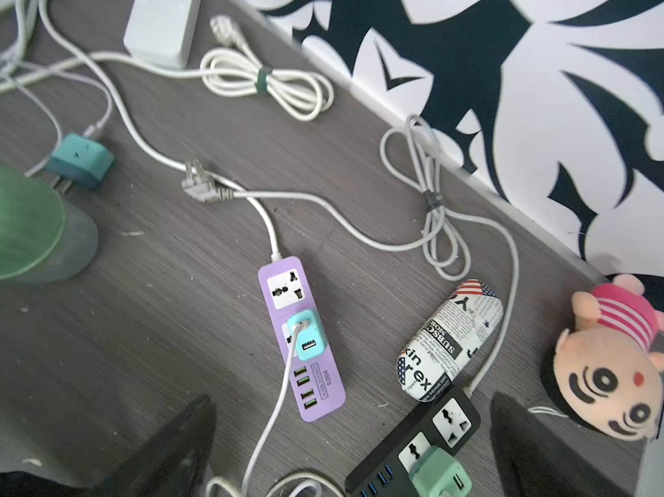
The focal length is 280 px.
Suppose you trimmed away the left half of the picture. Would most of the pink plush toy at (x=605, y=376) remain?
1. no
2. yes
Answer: 2. yes
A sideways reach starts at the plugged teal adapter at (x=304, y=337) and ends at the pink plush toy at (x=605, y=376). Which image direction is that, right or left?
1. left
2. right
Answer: 2. right
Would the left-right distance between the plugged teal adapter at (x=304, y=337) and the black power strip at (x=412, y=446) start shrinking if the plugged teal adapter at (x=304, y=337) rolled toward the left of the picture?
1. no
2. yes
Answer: 1. no
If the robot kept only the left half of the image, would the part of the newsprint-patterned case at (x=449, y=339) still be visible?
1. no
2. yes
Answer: 1. no
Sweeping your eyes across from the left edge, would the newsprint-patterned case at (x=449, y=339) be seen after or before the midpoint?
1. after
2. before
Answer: 1. after
